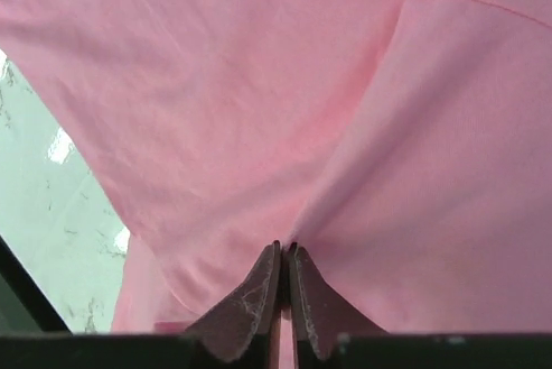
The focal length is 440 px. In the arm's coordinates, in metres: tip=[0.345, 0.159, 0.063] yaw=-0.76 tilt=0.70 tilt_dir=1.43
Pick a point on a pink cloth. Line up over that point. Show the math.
Pink cloth: pixel (415, 102)
Going straight down, the gripper lands at: (320, 226)
Gap right in the picture ≈ 0.033 m
Gap up in the picture ≈ 0.051 m
Picture right, in the arm's axes = (cos(yaw), sin(yaw)) = (cos(-0.76), sin(-0.76)) = (0.725, -0.689)
Picture up, in the arm's axes = (-sin(yaw), cos(yaw)) = (0.689, 0.725)
Move = gap right × picture right + gap up × picture up = 0.033 × (0.725, -0.689) + 0.051 × (0.689, 0.725) = (0.059, 0.014) m
Goal = tip + move = (0.345, 0.159) + (0.059, 0.014) = (0.404, 0.173) m
Distance to move = √(0.059² + 0.014²) = 0.061 m
Lined up already (within 0.02 m)? 0.061 ≥ 0.02, so no
